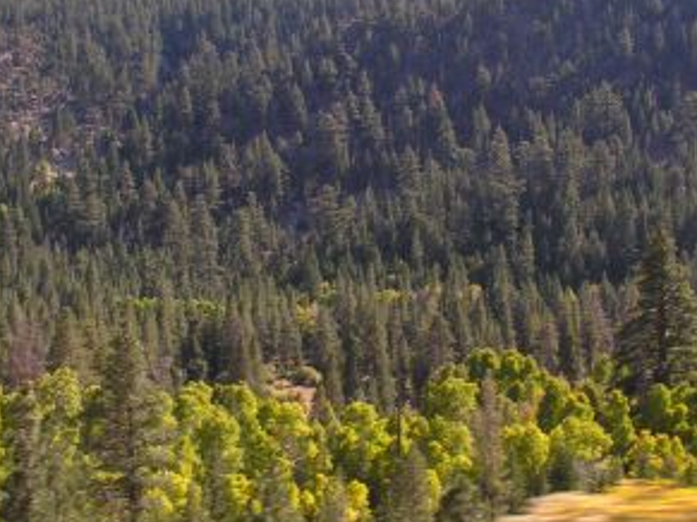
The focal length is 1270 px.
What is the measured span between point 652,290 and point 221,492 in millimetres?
23417

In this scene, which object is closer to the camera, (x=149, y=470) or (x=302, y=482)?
(x=149, y=470)

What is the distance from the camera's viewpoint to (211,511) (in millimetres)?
53901

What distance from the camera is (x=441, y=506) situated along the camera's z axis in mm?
49065

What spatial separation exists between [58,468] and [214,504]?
11382 millimetres

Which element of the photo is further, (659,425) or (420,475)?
(659,425)

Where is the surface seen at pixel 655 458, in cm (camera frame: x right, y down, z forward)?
(1409, 908, 5903)

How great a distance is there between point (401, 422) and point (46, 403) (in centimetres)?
2034

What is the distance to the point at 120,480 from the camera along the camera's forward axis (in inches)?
2065

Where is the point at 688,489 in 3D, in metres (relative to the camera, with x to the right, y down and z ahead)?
(2.05, 1.37, 7.73)

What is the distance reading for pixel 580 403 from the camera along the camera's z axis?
244 ft

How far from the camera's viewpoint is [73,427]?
6920 cm

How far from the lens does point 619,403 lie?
69.5 meters

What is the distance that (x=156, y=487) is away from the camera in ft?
178

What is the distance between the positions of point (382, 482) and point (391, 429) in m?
9.77

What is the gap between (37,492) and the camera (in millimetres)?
38102

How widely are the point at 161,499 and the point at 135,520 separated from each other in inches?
136

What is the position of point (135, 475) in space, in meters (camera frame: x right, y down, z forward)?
(-8.70, 8.74, 52.38)

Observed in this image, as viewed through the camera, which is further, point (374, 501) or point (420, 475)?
point (374, 501)

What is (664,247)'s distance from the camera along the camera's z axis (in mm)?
61601

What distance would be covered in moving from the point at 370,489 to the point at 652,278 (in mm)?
17618
